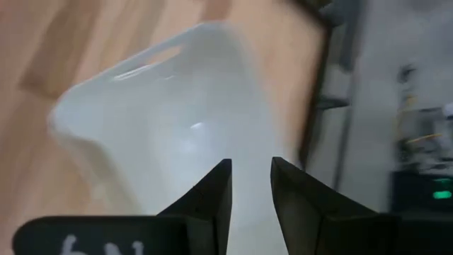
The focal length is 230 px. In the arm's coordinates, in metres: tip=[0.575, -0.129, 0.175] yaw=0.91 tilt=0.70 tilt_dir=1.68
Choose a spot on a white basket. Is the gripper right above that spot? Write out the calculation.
White basket: at (151, 121)
Spot straight below the gripper: (154, 158)
Offset right in the picture ≈ -0.005 m
Offset up in the picture ≈ 0.043 m
Picture right, in the arm's axes = (cos(yaw), sin(yaw)) = (cos(0.91), sin(0.91)) = (0.614, 0.790)
Picture up, in the arm's axes = (-sin(yaw), cos(yaw)) = (-0.790, 0.614)
Move = offset right * picture right + offset up * picture up = -0.005 * (0.614, 0.790) + 0.043 * (-0.790, 0.614) = (-0.037, 0.022) m
Target = tip + move = (0.575, -0.129) + (-0.037, 0.022) = (0.538, -0.107) m
Distance to move = sqrt((-0.037)^2 + 0.022^2) = 0.043 m
Lined up (within 0.02 m)? 0.043 >= 0.02, so no
